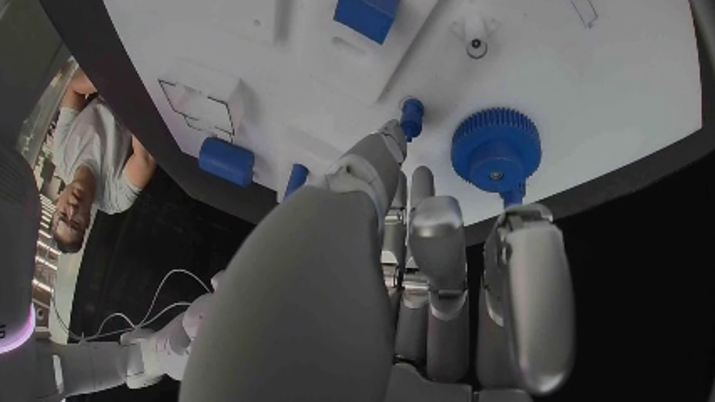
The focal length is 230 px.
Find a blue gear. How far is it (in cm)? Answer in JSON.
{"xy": [488, 149], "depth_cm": 10.9}
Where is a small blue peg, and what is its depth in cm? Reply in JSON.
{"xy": [412, 116], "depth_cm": 11.7}
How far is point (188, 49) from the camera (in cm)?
11.7
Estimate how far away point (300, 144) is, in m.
0.178
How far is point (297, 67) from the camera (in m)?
0.123
